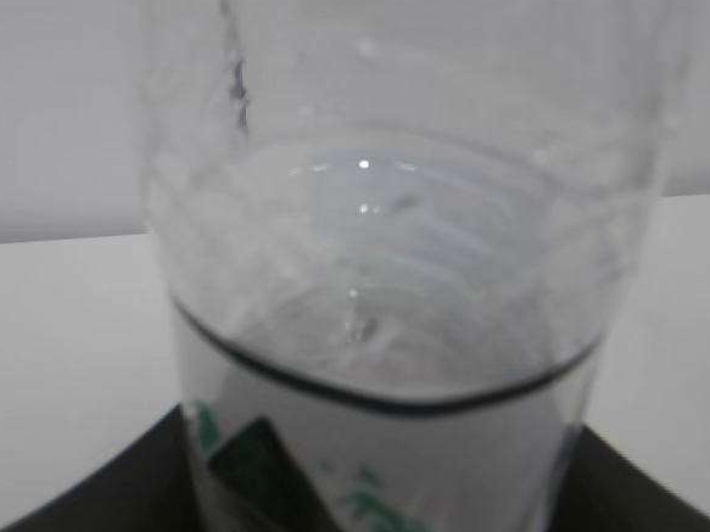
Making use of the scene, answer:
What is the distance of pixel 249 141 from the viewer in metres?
0.329

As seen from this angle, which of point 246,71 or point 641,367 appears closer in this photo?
point 641,367

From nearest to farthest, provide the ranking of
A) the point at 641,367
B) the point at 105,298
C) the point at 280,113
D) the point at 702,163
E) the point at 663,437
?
the point at 663,437 < the point at 641,367 < the point at 105,298 < the point at 280,113 < the point at 702,163

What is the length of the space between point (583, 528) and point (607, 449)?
0.015 m

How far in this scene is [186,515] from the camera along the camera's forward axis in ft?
0.290

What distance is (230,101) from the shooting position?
317mm

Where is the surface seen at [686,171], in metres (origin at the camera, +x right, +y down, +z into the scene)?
(0.209, -0.060, 0.377)

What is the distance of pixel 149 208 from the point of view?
0.329 metres

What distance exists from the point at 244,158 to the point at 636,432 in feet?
0.760

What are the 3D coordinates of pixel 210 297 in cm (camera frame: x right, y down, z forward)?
(-6.8, 1.5, 28.3)

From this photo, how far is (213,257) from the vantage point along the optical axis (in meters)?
0.304

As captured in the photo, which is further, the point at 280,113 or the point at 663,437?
the point at 280,113

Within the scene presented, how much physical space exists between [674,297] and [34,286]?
0.306 m

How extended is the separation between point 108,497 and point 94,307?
8.75 inches

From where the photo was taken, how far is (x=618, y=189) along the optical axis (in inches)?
14.28

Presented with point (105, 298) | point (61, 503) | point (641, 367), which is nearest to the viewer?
point (61, 503)

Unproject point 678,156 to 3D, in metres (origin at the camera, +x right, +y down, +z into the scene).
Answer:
(0.201, -0.068, 0.370)

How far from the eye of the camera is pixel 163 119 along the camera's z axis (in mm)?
310

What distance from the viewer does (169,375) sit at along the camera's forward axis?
24.3 centimetres

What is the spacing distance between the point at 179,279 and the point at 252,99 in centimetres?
10.4

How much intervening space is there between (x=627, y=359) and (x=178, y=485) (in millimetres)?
216

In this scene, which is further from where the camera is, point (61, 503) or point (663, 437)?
point (663, 437)

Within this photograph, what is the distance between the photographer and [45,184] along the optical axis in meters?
0.324
